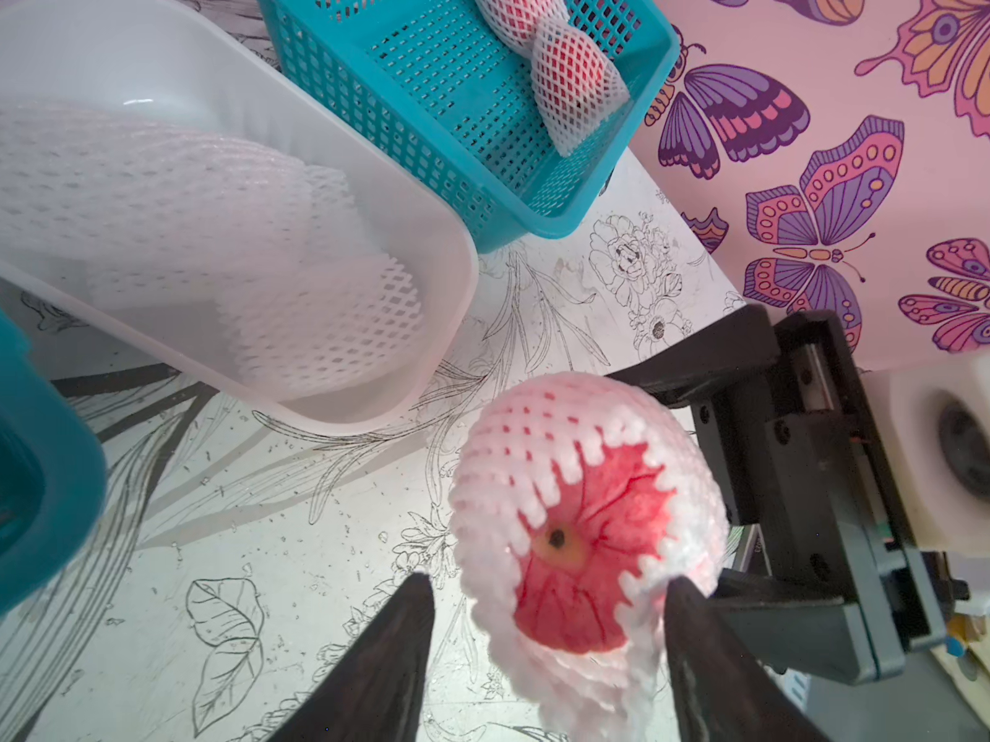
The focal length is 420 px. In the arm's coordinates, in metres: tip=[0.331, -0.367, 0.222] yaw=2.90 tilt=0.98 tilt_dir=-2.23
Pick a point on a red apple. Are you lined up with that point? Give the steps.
Red apple: pixel (587, 545)
Where the gripper would land if lowered straight down: (552, 599)
Error right in the image ≈ 0.006 m
Error up in the image ≈ 0.011 m
Image right, in the arm's axes = (cos(yaw), sin(yaw)) = (cos(2.90), sin(2.90)) = (-0.971, 0.239)
Image up, in the arm's axes = (-sin(yaw), cos(yaw)) = (-0.239, -0.971)
Move = error right · image right + error up · image up = 0.006 · (-0.971, 0.239) + 0.011 · (-0.239, -0.971) = (-0.008, -0.009) m
Goal = tip + move = (0.331, -0.367) + (-0.008, -0.009) = (0.323, -0.376) m
Length of the move = √((-0.008)² + (-0.009)²) = 0.012 m
Lined up (within 0.02 m)? 0.012 < 0.02, so yes
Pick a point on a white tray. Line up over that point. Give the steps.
White tray: pixel (427, 257)
Where the gripper would land if lowered straight down: (552, 599)
Error right in the image ≈ -0.004 m
Error up in the image ≈ 0.187 m
Image right, in the arm's axes = (cos(yaw), sin(yaw)) = (cos(2.90), sin(2.90)) = (-0.971, 0.239)
Image up, in the arm's axes = (-sin(yaw), cos(yaw)) = (-0.239, -0.971)
Move = error right · image right + error up · image up = -0.004 · (-0.971, 0.239) + 0.187 · (-0.239, -0.971) = (-0.041, -0.183) m
Goal = tip + move = (0.331, -0.367) + (-0.041, -0.183) = (0.290, -0.550) m
Length of the move = √((-0.041)² + (-0.183)²) = 0.188 m
Lined up before the move (within 0.02 m)? 0.188 ≥ 0.02, so no
